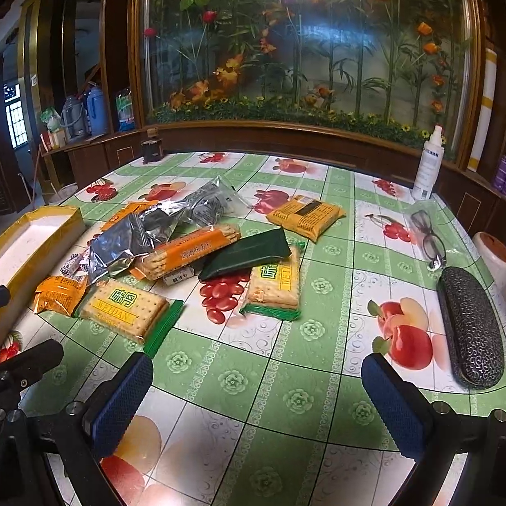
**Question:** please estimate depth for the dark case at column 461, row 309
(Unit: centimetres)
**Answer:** 18.5 cm

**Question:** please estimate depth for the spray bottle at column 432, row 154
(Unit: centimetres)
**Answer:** 35.5 cm

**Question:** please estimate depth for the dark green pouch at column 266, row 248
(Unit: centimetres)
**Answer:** 24.9 cm

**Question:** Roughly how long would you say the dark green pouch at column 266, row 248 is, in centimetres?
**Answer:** 8.8 cm

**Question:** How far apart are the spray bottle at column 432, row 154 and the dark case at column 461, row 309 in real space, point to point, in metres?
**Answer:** 0.355 m

